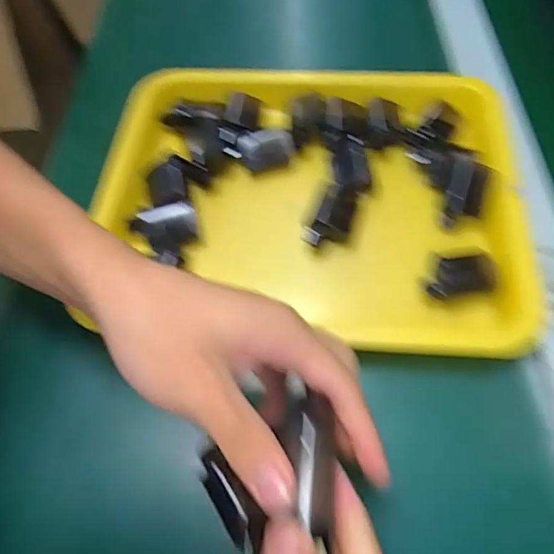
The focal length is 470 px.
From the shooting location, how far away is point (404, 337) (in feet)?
1.006

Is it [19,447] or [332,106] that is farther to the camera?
[332,106]

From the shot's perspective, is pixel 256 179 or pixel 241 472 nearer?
pixel 241 472

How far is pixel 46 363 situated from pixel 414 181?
33.2 centimetres

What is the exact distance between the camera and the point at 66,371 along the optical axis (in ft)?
1.270

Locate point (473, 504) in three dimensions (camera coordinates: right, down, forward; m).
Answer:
(0.133, 0.152, 0.316)

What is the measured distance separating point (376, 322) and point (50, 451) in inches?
10.75

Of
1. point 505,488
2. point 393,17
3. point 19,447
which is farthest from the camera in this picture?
point 393,17

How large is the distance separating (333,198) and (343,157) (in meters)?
0.048

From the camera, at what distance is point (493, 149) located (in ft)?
1.396

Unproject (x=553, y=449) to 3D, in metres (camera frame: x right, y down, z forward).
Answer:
(0.181, 0.112, 0.300)

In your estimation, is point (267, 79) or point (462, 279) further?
point (267, 79)

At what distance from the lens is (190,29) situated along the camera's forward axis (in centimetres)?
100.7

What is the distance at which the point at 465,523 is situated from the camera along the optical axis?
315 millimetres

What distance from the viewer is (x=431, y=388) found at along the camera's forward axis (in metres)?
0.336

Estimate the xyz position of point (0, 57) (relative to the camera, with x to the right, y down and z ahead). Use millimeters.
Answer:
(-350, -281, 607)

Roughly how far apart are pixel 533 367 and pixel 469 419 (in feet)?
0.187

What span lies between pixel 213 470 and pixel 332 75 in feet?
1.124

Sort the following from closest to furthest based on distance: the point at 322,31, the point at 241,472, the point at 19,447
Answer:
the point at 241,472 → the point at 19,447 → the point at 322,31

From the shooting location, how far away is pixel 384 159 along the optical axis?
40.7 centimetres

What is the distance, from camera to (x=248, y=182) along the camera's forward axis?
0.411 metres

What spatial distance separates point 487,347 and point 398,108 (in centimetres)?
24.2

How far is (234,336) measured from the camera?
0.657 feet
